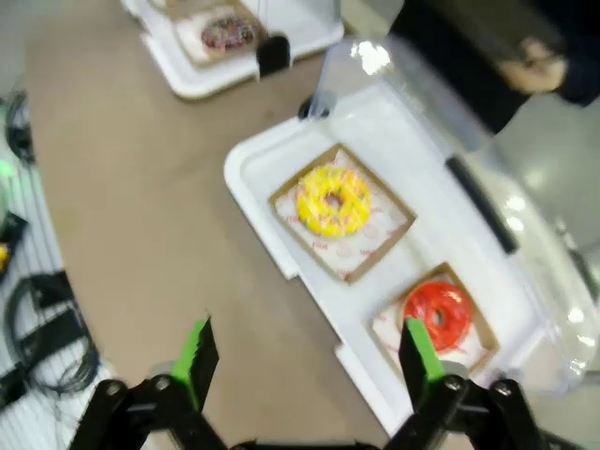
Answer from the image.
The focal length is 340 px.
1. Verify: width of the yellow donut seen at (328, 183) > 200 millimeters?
No.
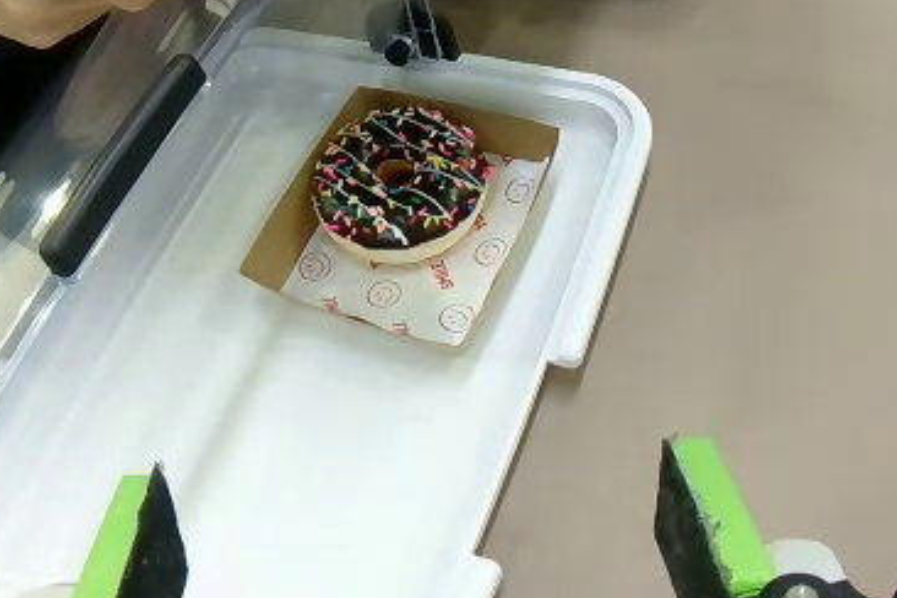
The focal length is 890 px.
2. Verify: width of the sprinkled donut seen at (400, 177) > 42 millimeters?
Yes.
